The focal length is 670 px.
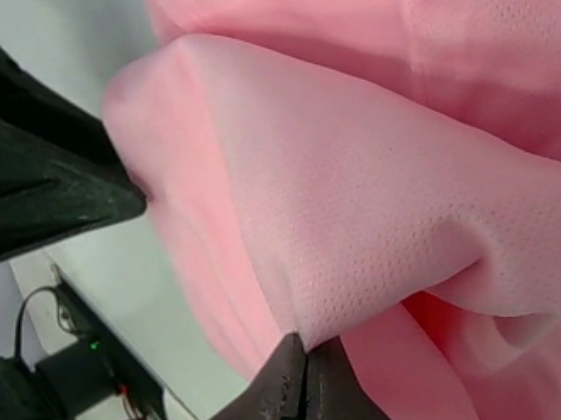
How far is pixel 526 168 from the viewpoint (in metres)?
0.129

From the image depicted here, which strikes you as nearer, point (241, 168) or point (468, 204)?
point (468, 204)

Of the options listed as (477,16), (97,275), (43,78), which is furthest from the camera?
(97,275)

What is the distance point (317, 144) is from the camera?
14.7 cm

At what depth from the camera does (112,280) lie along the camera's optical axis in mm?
547

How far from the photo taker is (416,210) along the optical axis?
0.126m

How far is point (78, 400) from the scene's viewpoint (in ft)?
1.987

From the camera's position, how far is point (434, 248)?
0.409ft

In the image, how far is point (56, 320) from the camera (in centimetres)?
76.1

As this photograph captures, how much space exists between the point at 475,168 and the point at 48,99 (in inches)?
9.04

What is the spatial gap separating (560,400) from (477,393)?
0.020m

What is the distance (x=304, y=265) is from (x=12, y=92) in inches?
8.62

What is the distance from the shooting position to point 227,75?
180mm

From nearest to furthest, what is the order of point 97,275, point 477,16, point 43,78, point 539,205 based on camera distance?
point 539,205 < point 477,16 < point 43,78 < point 97,275

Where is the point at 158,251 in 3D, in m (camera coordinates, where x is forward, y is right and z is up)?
(0.427, -0.076, -0.027)

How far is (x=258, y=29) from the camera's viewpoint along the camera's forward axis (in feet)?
0.716

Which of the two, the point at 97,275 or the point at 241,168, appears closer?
the point at 241,168

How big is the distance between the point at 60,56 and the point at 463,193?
35.0 centimetres

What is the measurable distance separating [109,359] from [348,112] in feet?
1.738

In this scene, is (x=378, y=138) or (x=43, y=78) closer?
(x=378, y=138)

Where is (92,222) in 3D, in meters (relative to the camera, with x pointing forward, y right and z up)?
(0.285, -0.077, -0.006)

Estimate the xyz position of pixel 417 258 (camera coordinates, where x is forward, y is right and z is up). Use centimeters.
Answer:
(12.5, 2.6, -0.9)
